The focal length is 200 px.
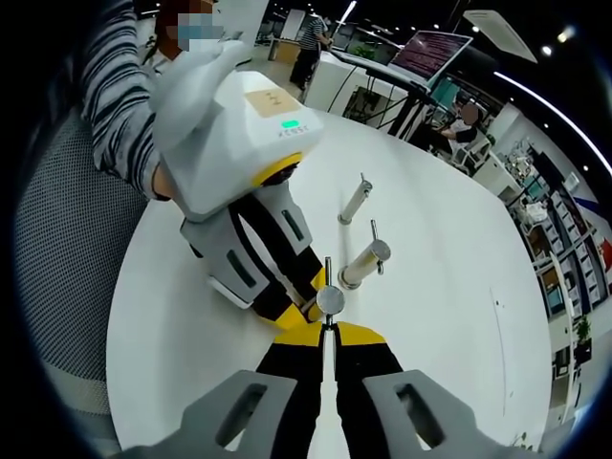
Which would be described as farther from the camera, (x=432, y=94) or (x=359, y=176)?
(x=432, y=94)

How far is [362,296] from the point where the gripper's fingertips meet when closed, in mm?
89

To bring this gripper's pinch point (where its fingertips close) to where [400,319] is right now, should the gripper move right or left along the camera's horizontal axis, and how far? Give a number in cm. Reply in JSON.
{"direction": "right", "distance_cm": 8.8}

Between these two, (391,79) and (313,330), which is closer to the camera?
(313,330)

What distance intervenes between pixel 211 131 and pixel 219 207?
0.132 feet

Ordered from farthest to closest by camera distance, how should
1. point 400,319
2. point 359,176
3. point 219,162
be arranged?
point 359,176 → point 400,319 → point 219,162

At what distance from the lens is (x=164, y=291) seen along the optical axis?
0.141 metres

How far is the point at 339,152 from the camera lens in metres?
0.351

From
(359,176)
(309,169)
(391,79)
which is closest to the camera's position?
(309,169)

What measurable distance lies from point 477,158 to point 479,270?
3315 millimetres

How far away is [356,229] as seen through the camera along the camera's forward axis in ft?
0.836

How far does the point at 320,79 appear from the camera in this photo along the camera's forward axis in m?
1.428

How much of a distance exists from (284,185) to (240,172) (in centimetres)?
8.0

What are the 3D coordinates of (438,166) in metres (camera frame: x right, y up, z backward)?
(0.359, 0.200, -0.507)

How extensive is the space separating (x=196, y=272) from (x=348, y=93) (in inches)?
74.53

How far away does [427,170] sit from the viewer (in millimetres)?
452

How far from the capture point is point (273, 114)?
0.227ft

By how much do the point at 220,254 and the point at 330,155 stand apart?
11.12 inches

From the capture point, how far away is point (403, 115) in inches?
24.15

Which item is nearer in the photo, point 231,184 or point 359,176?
point 231,184

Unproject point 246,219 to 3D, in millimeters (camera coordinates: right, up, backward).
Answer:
(-54, 11, -145)

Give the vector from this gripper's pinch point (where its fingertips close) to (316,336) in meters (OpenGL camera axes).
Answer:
(-0.005, 0.010, 0.032)

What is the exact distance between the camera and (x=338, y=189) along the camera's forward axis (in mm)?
286

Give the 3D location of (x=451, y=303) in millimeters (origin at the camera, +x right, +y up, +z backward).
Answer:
(194, -102, -236)

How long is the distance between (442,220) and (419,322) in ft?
0.742

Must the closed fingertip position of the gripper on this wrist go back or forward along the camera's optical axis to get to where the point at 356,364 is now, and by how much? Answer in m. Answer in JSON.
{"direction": "back", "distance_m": 0.058}

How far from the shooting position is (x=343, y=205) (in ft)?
0.893
